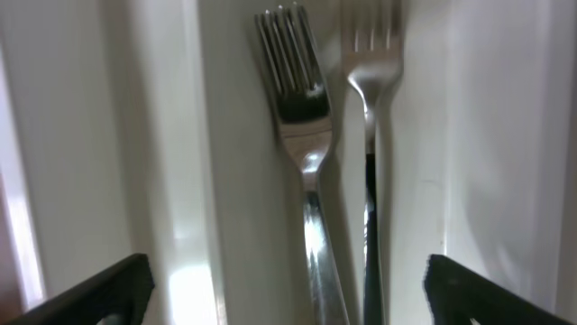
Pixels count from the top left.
<question>Straight-line distance, pixel column 113, row 168 to pixel column 38, row 120, in centimetres?</question>
<answer>The direct distance between pixel column 113, row 168 and pixel column 38, row 120 works out to 4.6 cm.</answer>
<question>From this vantage point, how far off is pixel column 489, row 286, in centimetres?</question>
<answer>The camera depth at pixel column 489, row 286 is 7.0 cm.</answer>
<question>camera-to-pixel column 113, row 168 minus camera-to-pixel column 215, row 96, in centimetres?</question>
<answer>Pixel column 113, row 168 is farther from the camera than pixel column 215, row 96 by 6.6 cm.</answer>
<question>Judge whether pixel column 267, row 51 lies more than 8 cm away from the camera.</question>
<answer>Yep</answer>
